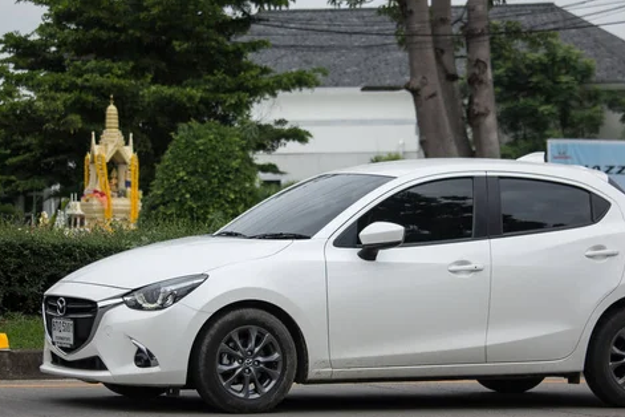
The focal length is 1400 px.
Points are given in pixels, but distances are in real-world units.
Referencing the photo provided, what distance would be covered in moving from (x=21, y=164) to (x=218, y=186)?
1058 inches

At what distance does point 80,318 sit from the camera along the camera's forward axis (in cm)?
870

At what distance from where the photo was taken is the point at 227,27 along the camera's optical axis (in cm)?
4334

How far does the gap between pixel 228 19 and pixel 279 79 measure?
238 cm

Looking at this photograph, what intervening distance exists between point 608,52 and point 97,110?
27561 millimetres

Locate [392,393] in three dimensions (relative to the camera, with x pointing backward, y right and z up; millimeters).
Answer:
(-10719, 610, -1418)

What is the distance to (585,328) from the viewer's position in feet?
31.3

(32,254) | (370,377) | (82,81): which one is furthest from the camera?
(82,81)

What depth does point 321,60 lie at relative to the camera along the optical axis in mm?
61621

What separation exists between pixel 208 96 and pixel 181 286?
33660mm

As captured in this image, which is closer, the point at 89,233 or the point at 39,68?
the point at 89,233

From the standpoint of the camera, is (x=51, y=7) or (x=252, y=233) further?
(x=51, y=7)

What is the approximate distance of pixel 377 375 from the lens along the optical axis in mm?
9029

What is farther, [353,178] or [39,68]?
[39,68]

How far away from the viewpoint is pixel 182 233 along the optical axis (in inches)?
613

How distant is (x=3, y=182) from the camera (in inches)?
1837

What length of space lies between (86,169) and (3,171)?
14.7 meters

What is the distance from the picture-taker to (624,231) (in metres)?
9.75

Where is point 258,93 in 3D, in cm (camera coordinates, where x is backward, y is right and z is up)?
(-4313, -167, 353)

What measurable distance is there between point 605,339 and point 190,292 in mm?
2968

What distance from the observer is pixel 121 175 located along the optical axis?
34.5 m

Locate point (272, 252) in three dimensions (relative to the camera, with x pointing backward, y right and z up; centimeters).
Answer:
(-880, -25, -28)

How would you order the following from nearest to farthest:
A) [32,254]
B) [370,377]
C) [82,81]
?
1. [370,377]
2. [32,254]
3. [82,81]
